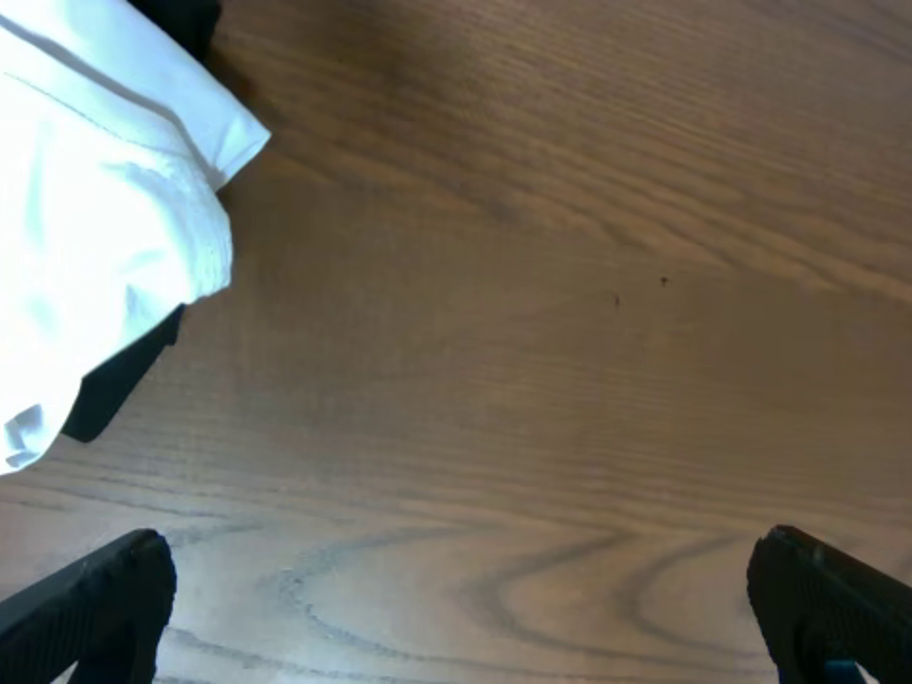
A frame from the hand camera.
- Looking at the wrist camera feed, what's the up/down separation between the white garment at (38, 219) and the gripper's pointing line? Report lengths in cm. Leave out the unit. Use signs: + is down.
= -1.7
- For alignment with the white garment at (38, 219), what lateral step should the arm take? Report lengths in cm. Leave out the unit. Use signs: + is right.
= -14.8
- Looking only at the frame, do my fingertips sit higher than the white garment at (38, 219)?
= no
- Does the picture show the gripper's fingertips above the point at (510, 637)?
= yes
